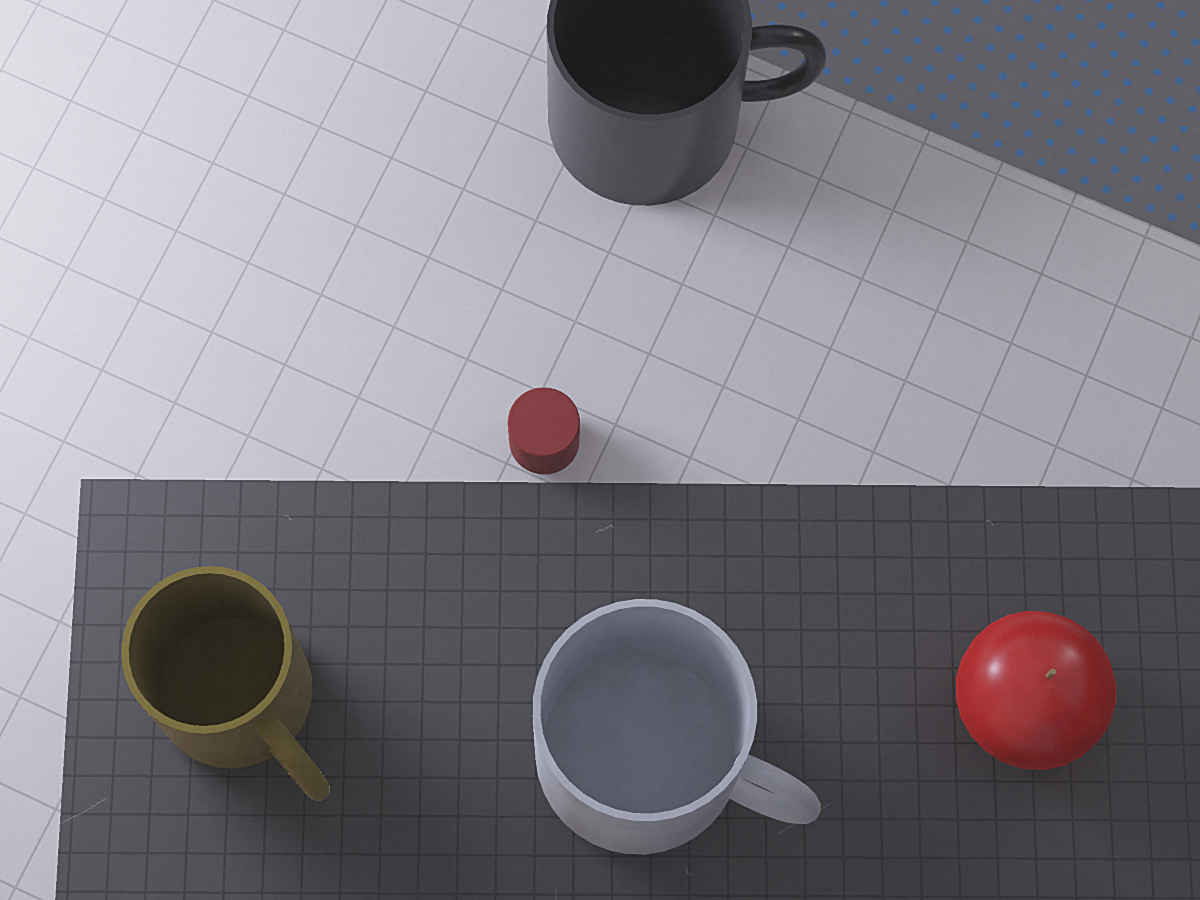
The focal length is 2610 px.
In this picture, how far from the camera is the cylinder at (x=544, y=430)? Report lengths in centimeters.
Answer: 115.5 cm
So is the surface at (x=1075, y=536) further from the camera than 50 cm, would you say? Reply YES or NO.
Answer: YES
depth from camera for the surface at (x=256, y=649)
Report lengths in centimeters.
Answer: 115.4 cm
So how far away from us is the surface at (x=159, y=669) in this picture? Report lengths in centimeters.
Answer: 114.1 cm
Say the depth of the surface at (x=1092, y=639). Report lengths in centimeters.
Answer: 111.5 cm
Along the viewing direction, how far away is the mug at (x=656, y=79)? Report lengths in centimeters.
Answer: 123.2 cm
Is the camera more than 94 cm away from the surface at (x=18, y=297)? Reply YES or NO.
Answer: YES
